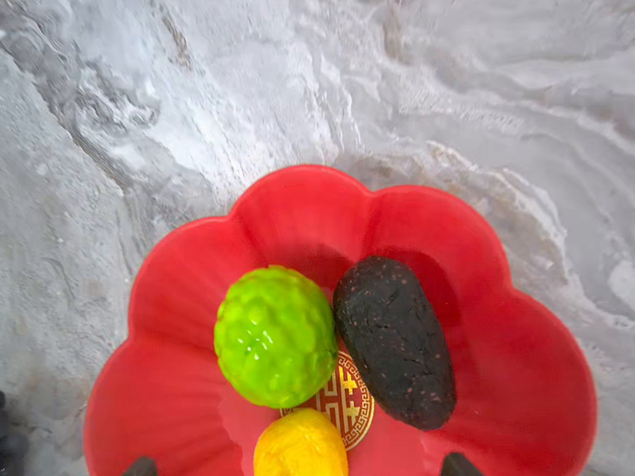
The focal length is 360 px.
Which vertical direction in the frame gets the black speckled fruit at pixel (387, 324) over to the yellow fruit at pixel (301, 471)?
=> Down.
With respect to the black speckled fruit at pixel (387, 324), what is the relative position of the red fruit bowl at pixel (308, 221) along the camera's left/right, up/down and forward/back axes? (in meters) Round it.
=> Left by 0.04 m, up by 0.05 m and forward by 0.05 m.
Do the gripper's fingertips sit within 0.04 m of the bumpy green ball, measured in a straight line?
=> Nope.
